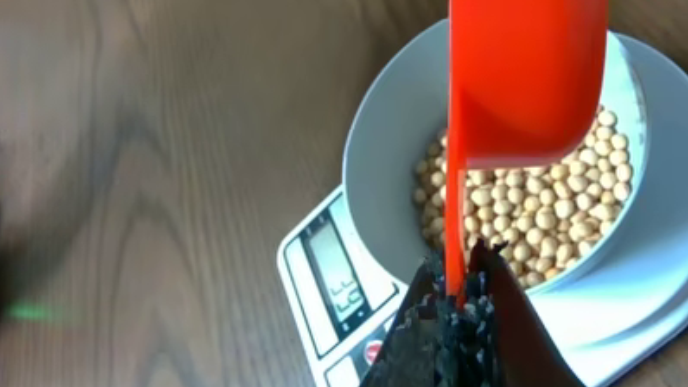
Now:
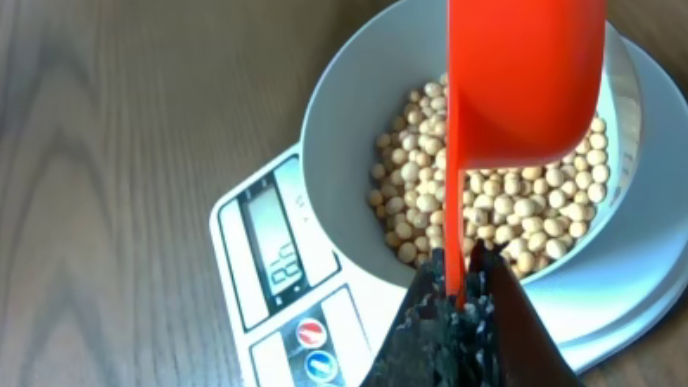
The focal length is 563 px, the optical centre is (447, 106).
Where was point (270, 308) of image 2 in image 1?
[339, 334]
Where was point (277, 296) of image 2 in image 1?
[344, 322]
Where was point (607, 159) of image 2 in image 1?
[629, 158]
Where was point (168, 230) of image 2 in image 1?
[242, 273]
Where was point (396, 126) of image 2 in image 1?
[432, 152]
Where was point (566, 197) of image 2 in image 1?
[592, 199]
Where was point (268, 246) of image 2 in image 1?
[331, 277]
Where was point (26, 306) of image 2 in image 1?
[128, 355]
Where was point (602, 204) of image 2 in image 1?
[628, 200]
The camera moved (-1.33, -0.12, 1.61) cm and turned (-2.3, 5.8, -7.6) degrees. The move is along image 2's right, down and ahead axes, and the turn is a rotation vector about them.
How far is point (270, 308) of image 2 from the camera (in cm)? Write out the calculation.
Same point in image 1: (339, 334)
Lens distortion: small
With the camera's turn undone = (339, 334) rotated by (2.3, -5.8, 7.6) degrees = (252, 294)
Parallax in x = 252 − 270 = -18 px
Pixels from centre = 252 − 447 = -195 px
Depth = (focal length × move right − pixels from centre × move ahead) ÷ parallax = (563 × (-1.33) − (-195) × 1.61) ÷ (-18) = (-748.79 − (-313.95)) ÷ (-18) = -434.84 ÷ (-18) = 24.2 cm
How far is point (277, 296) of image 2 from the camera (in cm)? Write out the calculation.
Same point in image 1: (344, 322)
Lens distortion: small
With the camera's turn undone = (344, 322) rotated by (2.3, -5.8, 7.6) degrees = (259, 282)
Parallax in x = 259 − 277 = -18 px
Pixels from centre = 259 − 447 = -188 px
Depth = (focal length × move right − pixels from centre × move ahead) ÷ parallax = (563 × (-1.33) − (-188) × 1.61) ÷ (-18) = (-748.79 − (-302.68)) ÷ (-18) = -446.11 ÷ (-18) = 24.8 cm
